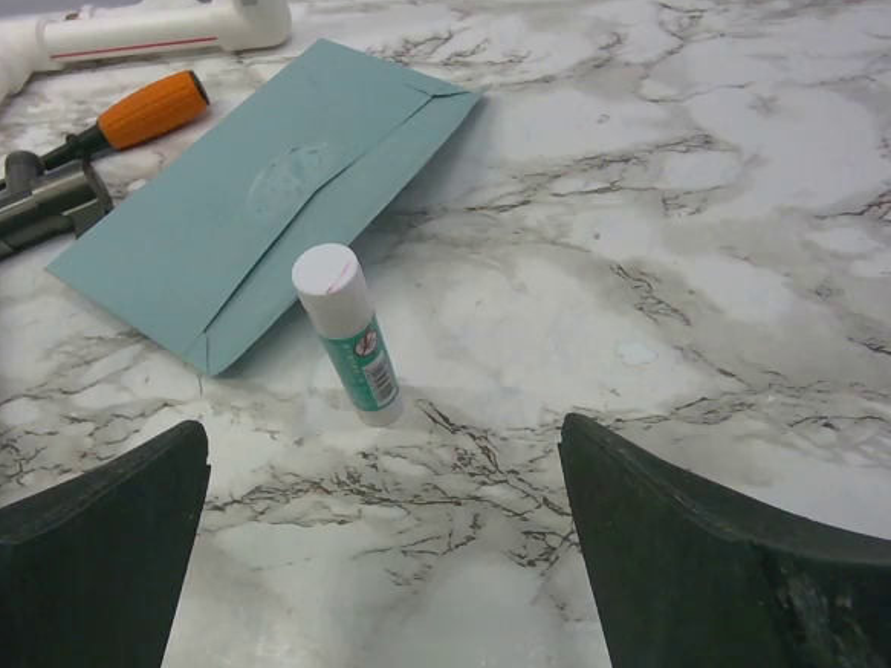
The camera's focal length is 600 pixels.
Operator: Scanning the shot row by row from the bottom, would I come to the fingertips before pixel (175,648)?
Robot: no
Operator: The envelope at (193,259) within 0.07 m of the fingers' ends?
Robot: no
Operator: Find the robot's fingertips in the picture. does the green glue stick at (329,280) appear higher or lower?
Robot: higher
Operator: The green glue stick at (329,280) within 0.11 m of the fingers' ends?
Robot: yes
